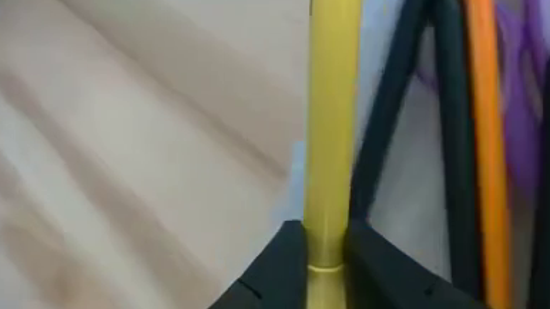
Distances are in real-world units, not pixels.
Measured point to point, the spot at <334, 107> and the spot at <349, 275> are 35 millimetres apart.
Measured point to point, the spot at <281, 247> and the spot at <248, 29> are 137 millimetres apart.
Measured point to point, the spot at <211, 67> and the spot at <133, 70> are 49 millimetres apart.
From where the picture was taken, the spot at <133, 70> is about 235 millimetres away.
